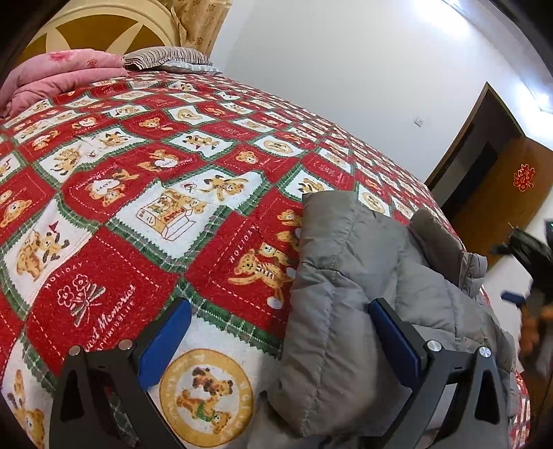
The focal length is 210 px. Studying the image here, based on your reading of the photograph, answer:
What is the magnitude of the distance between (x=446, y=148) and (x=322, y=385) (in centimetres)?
240.9

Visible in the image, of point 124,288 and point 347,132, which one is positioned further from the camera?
point 347,132

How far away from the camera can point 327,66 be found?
4.781 feet

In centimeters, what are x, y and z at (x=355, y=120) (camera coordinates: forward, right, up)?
(169.1, 72.9, 110.3)

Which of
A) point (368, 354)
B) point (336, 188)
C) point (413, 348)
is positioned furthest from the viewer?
point (336, 188)

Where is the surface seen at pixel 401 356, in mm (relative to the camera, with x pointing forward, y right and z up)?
(70, 53, -51)

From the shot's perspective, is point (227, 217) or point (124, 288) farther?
point (227, 217)

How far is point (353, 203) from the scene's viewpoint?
0.604 ft

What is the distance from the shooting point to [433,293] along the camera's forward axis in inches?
5.19

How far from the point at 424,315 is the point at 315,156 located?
0.32 m

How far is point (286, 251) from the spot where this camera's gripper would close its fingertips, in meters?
0.04

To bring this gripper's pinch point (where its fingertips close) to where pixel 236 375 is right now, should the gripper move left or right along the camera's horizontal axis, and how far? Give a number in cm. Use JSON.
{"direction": "left", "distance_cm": 2.1}

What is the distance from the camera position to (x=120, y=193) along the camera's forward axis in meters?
0.14

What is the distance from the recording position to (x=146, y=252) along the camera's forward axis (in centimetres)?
11.6

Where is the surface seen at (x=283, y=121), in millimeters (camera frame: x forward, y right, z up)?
(534, 16, 328)

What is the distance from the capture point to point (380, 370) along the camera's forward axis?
80 mm

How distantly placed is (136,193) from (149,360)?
141mm

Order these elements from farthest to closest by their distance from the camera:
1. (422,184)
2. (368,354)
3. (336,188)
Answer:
(422,184)
(336,188)
(368,354)

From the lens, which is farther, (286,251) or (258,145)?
(258,145)

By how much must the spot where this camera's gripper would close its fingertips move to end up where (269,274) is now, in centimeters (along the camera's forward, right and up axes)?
(1.5, -0.6, 1.0)

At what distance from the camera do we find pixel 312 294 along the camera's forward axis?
11.2cm

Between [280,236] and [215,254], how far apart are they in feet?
0.20

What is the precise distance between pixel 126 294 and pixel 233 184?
0.14m

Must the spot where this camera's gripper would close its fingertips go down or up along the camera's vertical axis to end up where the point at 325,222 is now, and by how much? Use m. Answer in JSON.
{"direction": "up", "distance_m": 0.046}

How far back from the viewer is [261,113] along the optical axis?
0.52m

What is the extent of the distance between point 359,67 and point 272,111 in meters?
1.61

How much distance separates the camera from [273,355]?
10.6 centimetres
